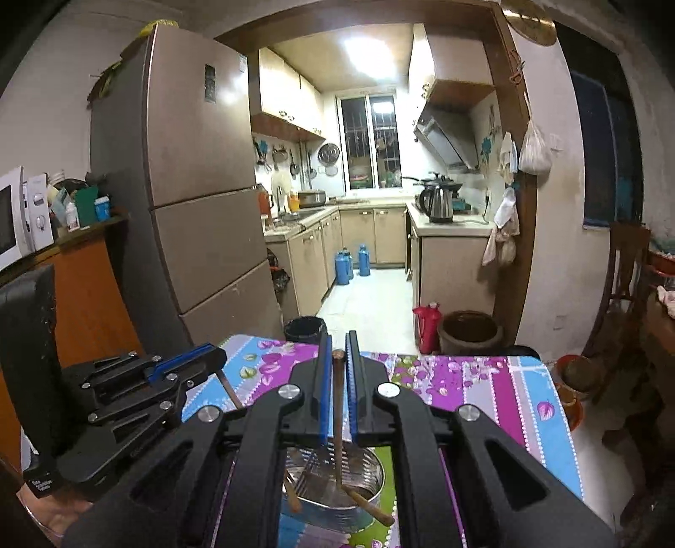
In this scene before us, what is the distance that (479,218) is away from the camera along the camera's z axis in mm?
1582

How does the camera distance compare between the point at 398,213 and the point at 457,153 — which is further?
the point at 398,213

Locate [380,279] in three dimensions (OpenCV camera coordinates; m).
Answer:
(0.459, 0.004, 2.829)

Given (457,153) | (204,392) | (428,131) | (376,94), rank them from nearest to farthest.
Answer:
1. (204,392)
2. (457,153)
3. (428,131)
4. (376,94)

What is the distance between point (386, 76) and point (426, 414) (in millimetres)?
3311

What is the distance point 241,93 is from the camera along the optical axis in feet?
2.865

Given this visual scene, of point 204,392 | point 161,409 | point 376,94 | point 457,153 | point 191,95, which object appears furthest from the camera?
point 376,94

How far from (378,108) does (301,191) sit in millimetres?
1518

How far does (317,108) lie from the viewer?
2641 millimetres

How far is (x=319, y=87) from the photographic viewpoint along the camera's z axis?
2.549 meters

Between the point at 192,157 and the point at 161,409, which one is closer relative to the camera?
the point at 161,409

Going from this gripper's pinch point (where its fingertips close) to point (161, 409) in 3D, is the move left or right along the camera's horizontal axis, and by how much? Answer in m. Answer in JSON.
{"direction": "left", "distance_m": 0.091}

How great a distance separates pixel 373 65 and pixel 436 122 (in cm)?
113.9

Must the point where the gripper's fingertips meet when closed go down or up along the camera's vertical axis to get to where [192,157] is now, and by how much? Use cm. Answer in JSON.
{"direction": "up", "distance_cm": 45.2}

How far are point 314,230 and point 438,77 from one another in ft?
4.843

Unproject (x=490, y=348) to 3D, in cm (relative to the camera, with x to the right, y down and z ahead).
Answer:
(78.1, 35.8, 113.3)

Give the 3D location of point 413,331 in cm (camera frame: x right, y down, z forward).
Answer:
(55.9, 39.4, 187.1)

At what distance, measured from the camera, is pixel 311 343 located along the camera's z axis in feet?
4.816

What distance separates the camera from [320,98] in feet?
8.781

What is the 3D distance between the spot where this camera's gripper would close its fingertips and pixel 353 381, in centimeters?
4.3

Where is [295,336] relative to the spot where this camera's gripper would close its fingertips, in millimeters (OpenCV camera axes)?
(-253, 302, 1350)

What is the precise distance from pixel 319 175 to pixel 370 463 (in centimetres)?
337.0

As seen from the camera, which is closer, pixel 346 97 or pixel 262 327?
pixel 262 327

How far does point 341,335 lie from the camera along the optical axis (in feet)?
6.335

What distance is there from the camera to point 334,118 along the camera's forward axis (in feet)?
9.531

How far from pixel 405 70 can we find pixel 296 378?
10.289 feet

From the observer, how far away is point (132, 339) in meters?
0.728
